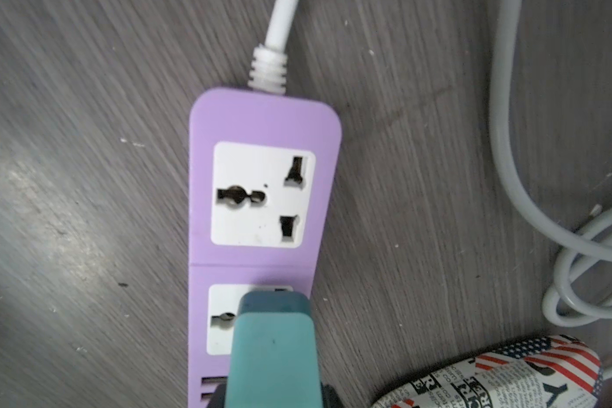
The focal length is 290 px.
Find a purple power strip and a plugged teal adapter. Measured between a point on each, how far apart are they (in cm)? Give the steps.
Purple power strip: at (238, 116), depth ≈ 8.7 cm
Plugged teal adapter: at (273, 388), depth ≈ 8.2 cm
Offset across the image ≈ 7.4 cm
Depth offset = 8.7 - 8.2 = 0.5 cm
Distance = √(offset across the image² + depth offset²) = √(7.4² + 0.5²) = 7.4 cm
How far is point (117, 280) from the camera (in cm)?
13.5
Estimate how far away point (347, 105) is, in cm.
12.0
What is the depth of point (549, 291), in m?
0.18
